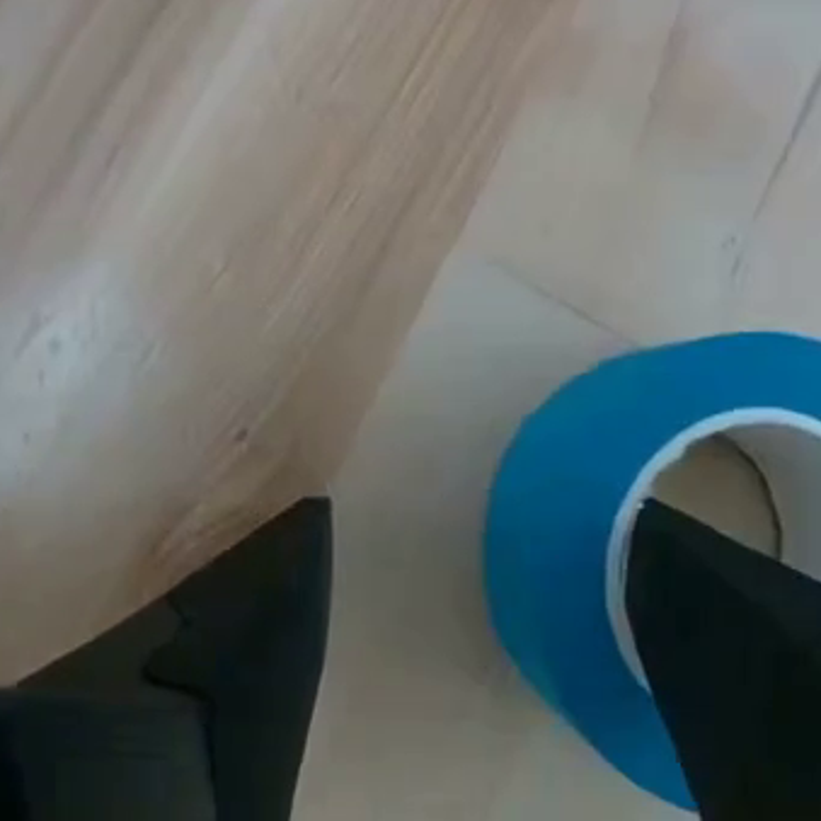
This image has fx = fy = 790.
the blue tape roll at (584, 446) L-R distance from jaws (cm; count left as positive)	-1.4
